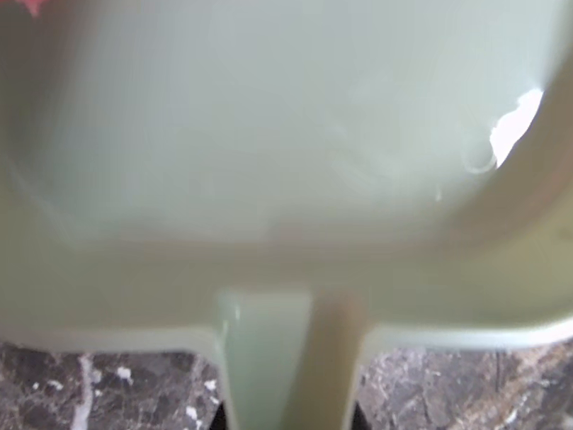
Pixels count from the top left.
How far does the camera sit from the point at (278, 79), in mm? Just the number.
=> 83
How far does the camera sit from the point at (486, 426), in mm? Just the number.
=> 157
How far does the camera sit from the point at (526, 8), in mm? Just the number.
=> 79
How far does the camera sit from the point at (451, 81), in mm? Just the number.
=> 82
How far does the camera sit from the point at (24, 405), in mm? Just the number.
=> 164
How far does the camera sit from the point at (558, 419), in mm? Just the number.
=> 155
